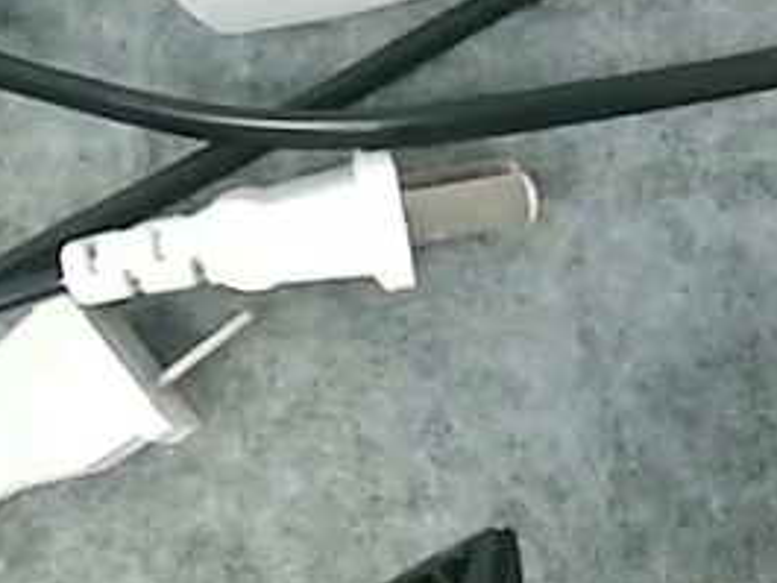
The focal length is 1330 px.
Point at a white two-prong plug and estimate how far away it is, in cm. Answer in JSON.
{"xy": [71, 394], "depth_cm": 15.6}
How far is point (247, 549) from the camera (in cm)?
16.6
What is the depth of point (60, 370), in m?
0.156
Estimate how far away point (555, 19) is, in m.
0.168
